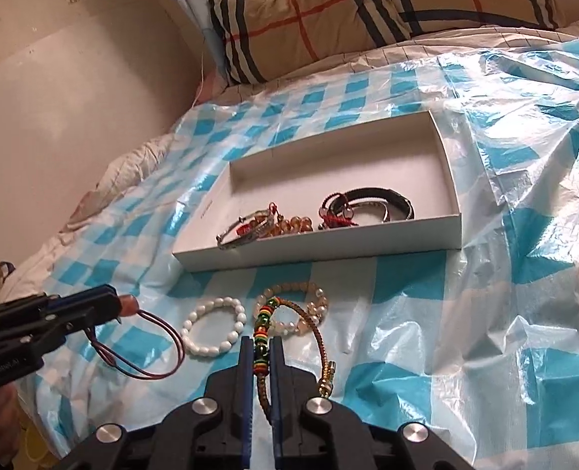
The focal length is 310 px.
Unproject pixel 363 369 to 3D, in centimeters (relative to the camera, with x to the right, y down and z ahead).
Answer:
(4.6, 8.0, 16.9)

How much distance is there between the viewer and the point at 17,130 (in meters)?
0.611

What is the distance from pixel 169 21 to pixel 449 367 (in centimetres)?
157.1

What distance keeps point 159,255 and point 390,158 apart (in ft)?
1.079

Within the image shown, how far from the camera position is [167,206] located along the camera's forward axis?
492 mm

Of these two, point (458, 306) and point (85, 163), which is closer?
point (458, 306)

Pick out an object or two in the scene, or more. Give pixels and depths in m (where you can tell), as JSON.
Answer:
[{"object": "white bead bracelet", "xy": [215, 327]}, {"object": "box", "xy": [325, 242], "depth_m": 0.249}, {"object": "pendant", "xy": [130, 306], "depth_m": 0.185}, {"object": "dark red cord", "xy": [145, 347]}]

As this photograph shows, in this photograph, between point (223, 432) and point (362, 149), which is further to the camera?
point (362, 149)

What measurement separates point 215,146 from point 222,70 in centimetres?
57.0

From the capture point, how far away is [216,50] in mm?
971

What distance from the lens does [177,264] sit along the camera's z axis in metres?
0.359

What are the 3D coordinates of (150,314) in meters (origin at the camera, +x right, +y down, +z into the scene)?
(-0.133, 0.074, 0.267)

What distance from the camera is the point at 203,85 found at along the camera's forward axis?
3.475ft

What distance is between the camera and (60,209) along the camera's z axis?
745mm

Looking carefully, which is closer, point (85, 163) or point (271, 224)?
point (271, 224)

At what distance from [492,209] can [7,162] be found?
105.6 centimetres

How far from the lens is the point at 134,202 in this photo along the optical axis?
0.630 m

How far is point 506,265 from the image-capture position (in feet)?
0.540
